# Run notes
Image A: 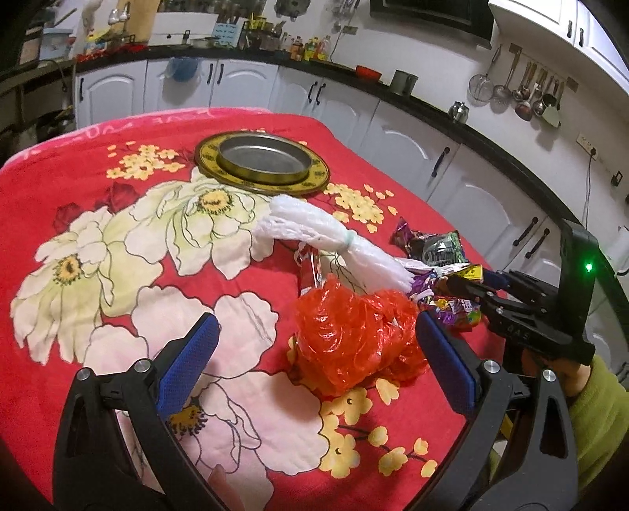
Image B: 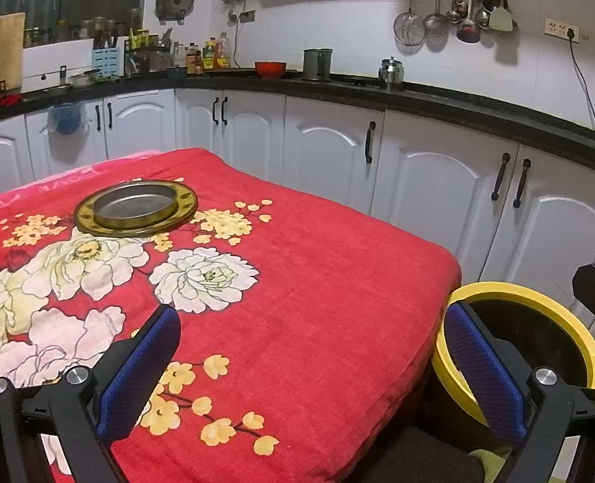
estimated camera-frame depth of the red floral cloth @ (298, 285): 0.336m
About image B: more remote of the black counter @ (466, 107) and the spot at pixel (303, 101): The spot at pixel (303, 101)
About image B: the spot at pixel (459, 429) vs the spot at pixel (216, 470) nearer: The spot at pixel (216, 470)
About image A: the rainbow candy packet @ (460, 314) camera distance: 0.202m
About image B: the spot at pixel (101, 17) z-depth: 1.427m
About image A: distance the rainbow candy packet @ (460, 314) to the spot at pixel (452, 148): 0.733m
